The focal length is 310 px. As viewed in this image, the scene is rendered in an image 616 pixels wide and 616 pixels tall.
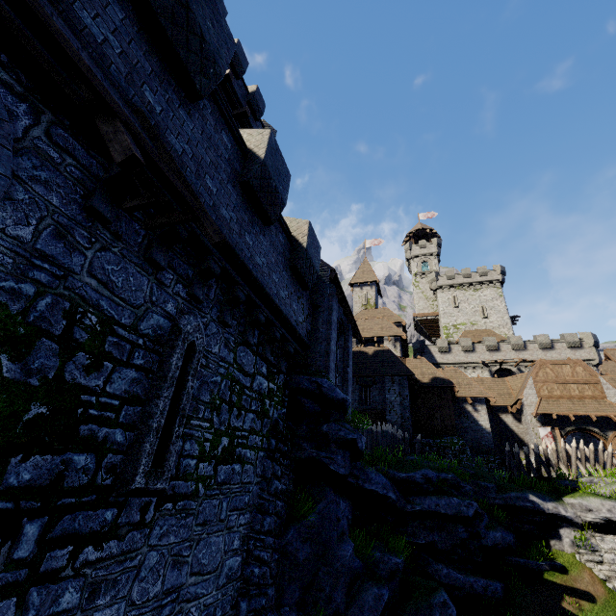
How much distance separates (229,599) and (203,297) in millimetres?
5709

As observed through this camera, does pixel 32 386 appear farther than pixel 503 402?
No

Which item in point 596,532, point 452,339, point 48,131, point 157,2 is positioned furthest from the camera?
point 452,339

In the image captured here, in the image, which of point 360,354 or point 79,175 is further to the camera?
point 360,354

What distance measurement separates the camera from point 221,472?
5922mm

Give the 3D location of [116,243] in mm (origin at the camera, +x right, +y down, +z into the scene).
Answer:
(-2583, -878, 4164)

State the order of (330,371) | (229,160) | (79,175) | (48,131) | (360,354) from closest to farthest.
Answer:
(48,131) → (79,175) → (229,160) → (330,371) → (360,354)

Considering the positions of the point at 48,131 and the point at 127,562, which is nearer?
the point at 48,131

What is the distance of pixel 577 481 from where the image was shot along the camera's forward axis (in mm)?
16641

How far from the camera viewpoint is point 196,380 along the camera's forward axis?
5461 millimetres

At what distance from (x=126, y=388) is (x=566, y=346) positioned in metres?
49.4

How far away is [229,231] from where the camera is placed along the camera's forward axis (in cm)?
615

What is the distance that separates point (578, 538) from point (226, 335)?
61.8ft

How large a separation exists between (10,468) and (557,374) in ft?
106

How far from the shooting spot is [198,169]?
5363mm

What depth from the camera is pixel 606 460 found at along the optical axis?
59.0 ft

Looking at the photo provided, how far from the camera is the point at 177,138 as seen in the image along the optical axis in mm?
4906

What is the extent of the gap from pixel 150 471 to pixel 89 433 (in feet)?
3.42

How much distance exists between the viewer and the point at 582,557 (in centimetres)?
1394

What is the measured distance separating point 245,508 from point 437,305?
54.8 meters

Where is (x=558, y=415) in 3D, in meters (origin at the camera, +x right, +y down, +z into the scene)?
(19.50, 8.35, 23.95)

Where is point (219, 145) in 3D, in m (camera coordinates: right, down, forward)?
(-1.74, -3.20, 6.08)

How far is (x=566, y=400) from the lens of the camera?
2398 centimetres
